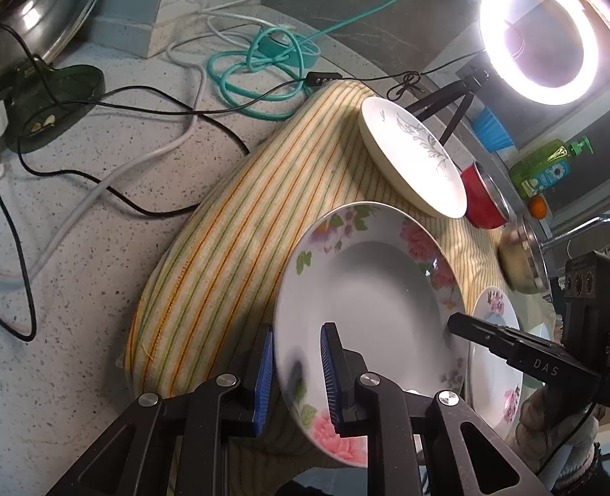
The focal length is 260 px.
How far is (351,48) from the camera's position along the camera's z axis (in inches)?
15.79

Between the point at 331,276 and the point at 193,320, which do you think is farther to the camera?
the point at 331,276

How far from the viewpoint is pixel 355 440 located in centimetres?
11.4

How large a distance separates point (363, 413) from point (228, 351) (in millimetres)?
89

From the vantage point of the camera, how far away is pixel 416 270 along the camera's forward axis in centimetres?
19.8

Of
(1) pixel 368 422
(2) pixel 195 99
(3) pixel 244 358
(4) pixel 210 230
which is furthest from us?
(2) pixel 195 99

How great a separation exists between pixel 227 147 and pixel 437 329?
0.246 meters

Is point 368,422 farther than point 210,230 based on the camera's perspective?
No

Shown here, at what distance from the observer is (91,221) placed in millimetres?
141

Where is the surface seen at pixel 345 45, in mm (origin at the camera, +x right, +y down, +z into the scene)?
(82, -406, 399)

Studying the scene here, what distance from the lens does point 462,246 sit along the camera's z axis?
0.948 ft

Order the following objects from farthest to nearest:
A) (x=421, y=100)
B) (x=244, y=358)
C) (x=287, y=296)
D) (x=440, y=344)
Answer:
(x=421, y=100) > (x=440, y=344) > (x=287, y=296) > (x=244, y=358)

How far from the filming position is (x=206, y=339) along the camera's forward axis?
0.422ft

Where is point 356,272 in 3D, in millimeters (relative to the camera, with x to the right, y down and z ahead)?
(36, 17, 176)

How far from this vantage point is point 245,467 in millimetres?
117

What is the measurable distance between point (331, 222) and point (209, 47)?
34.9cm

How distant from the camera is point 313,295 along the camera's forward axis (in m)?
0.146

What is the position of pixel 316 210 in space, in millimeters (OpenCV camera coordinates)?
(9, -29, 199)

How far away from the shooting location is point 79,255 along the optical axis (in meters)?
0.129

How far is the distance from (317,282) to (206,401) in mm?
95

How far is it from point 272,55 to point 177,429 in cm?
45.1

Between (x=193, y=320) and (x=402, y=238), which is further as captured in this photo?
(x=402, y=238)

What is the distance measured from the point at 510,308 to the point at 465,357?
176 millimetres
